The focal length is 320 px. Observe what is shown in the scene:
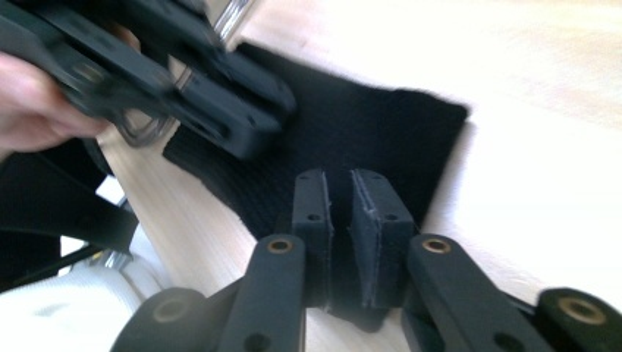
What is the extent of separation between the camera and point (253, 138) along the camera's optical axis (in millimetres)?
127

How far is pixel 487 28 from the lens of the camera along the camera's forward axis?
0.414ft

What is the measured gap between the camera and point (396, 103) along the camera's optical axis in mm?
119

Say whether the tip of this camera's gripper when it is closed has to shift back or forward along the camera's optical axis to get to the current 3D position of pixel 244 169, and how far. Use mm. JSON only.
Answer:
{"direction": "forward", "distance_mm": 52}

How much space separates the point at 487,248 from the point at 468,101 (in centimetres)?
5.4

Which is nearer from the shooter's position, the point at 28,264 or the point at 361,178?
the point at 361,178

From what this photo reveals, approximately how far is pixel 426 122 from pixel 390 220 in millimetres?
48

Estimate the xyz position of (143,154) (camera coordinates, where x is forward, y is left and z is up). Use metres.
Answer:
(0.236, 0.124, 0.015)

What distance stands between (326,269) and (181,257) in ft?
0.42

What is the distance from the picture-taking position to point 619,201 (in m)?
0.09

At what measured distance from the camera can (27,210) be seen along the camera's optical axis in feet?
1.22

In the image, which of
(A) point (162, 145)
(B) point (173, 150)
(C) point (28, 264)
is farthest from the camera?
(C) point (28, 264)

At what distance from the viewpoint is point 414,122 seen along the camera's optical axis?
10.8 centimetres

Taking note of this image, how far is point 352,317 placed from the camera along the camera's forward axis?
95 millimetres

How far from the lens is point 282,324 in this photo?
0.154ft

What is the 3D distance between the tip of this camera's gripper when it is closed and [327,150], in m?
0.03

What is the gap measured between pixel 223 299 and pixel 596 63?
0.431 ft

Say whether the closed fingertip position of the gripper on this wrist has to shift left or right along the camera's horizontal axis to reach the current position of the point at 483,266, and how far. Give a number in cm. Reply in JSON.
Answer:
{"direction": "right", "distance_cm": 4.6}

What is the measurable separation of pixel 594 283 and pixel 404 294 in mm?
56

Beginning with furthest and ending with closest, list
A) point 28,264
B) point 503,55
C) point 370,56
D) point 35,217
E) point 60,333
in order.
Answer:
point 28,264 → point 35,217 → point 60,333 → point 370,56 → point 503,55

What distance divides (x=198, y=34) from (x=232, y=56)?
18 millimetres

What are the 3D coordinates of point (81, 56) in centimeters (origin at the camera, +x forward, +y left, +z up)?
(11.2, 8.1, 4.2)

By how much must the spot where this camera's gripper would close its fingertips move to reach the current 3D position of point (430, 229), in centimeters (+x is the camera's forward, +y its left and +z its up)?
(-0.1, -3.3, -1.3)

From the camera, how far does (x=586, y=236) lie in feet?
0.29

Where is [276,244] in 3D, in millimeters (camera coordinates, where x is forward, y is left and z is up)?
(69, 7, -15)

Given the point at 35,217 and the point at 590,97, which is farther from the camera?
the point at 35,217

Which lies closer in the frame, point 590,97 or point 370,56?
point 590,97
